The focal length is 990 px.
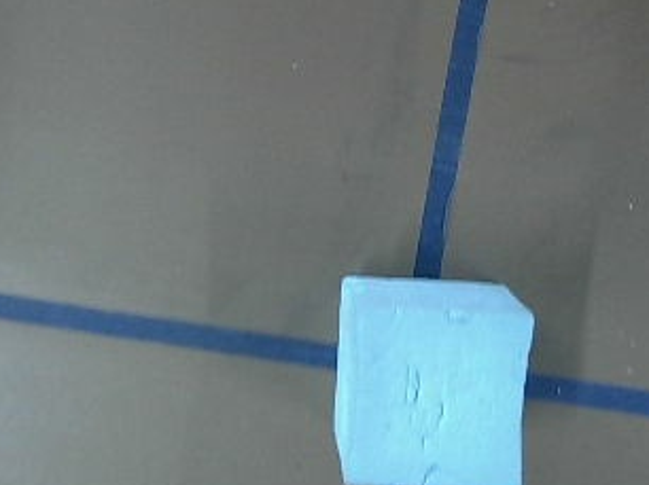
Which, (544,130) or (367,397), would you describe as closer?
(367,397)

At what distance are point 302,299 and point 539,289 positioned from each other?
8.9cm

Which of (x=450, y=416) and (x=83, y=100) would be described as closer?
(x=450, y=416)

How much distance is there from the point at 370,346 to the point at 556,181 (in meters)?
0.10

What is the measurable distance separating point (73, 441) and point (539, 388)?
179 millimetres

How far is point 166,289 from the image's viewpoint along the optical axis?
14.47 inches

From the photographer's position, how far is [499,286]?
1.197 ft

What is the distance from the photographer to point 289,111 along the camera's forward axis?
359 mm

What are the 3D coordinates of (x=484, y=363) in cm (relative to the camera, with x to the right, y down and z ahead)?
(5.1, 3.8, 31.2)

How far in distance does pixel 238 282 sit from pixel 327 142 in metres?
0.06

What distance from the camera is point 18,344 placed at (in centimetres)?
37.0

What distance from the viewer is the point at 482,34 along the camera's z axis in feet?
1.17

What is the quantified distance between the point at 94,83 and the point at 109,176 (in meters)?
0.03

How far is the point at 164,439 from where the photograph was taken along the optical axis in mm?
375

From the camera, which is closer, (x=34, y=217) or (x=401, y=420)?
(x=401, y=420)

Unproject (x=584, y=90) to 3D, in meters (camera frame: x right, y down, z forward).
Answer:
(0.094, -0.055, 0.359)

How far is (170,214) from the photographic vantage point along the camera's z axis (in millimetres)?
364

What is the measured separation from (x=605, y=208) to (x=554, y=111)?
0.134 ft

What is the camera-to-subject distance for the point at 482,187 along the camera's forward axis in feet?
1.19

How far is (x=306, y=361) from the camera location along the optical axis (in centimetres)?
37.2

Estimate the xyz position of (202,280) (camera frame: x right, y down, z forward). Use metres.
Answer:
(-0.046, 0.014, 0.367)
